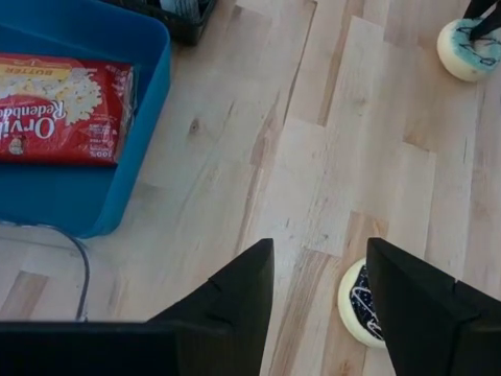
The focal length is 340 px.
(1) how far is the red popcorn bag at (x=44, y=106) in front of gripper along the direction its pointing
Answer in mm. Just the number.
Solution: 188
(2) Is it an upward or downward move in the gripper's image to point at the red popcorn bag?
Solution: up
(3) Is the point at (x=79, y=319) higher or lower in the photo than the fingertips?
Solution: lower
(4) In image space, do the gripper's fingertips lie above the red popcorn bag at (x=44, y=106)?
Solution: no
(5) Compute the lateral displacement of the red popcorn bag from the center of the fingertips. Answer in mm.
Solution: left by 217
